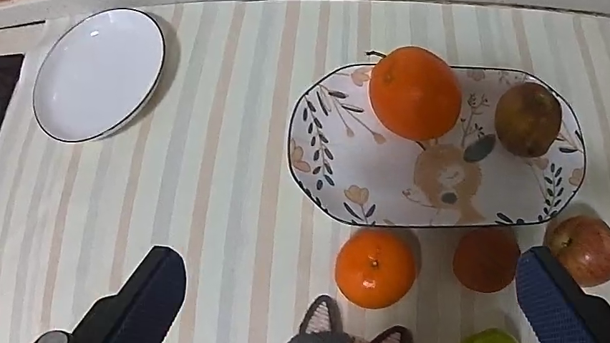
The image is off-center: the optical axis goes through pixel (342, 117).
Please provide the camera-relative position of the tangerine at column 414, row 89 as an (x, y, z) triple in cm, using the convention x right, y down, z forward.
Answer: (5.3, -2.8, 34.6)
